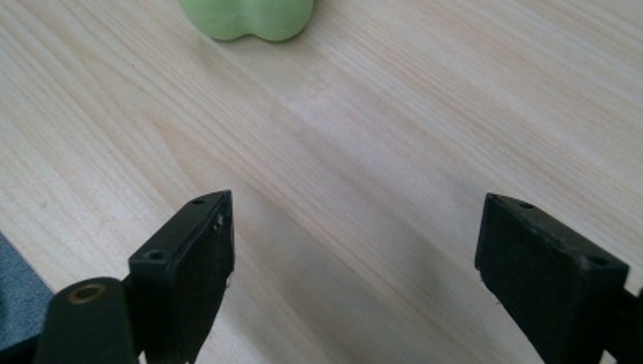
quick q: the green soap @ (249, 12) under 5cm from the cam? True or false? False
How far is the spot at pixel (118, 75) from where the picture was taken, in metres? Roughly 0.149m.
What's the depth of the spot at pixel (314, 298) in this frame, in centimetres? Looks like 12.4cm.
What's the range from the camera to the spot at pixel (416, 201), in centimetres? Somewhere near 13.2cm.
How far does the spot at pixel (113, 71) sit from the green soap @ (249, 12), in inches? About 2.6in, straight-line.
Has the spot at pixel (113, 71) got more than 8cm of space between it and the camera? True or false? True
